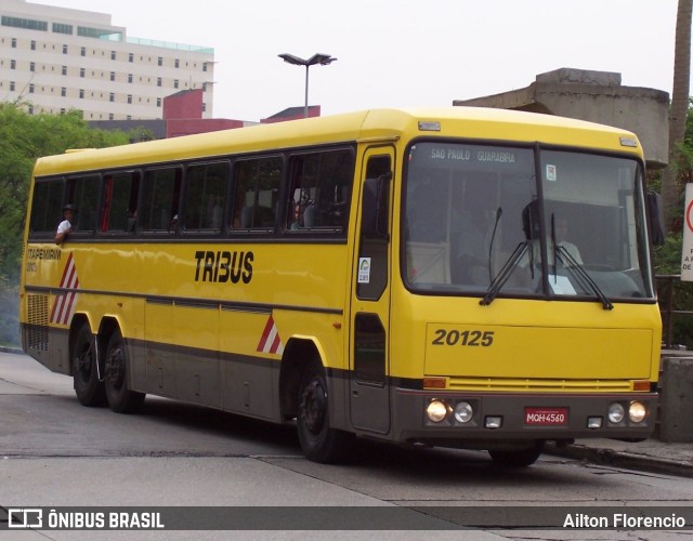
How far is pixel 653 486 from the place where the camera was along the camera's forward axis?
12.7 metres

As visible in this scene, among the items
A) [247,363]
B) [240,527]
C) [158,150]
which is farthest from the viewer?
[158,150]

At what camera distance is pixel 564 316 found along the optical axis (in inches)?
473

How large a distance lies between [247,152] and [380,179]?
318 cm

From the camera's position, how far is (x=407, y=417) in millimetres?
11531

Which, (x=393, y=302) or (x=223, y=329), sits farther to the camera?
(x=223, y=329)

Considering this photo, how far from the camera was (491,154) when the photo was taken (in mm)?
12164

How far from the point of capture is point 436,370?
11617 millimetres

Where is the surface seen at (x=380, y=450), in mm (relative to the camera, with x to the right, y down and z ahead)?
(352, 1862, 14852)

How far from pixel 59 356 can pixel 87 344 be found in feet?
3.36

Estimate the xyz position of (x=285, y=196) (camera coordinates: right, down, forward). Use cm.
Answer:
(-59, -72, 1394)

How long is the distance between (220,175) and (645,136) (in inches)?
274

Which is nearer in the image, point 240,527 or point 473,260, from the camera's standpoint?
point 240,527

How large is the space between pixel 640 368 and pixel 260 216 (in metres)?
4.18

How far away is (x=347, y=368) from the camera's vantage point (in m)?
12.4

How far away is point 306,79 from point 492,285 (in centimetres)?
3107

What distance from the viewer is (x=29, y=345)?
68.9 ft

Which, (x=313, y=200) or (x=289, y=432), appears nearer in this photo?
(x=313, y=200)

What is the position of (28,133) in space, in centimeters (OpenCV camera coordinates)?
(-1454, -627, 6581)

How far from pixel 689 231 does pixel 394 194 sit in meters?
4.57

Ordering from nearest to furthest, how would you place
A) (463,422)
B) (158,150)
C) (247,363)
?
(463,422) < (247,363) < (158,150)

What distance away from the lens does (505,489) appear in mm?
11953

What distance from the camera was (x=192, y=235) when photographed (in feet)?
52.4
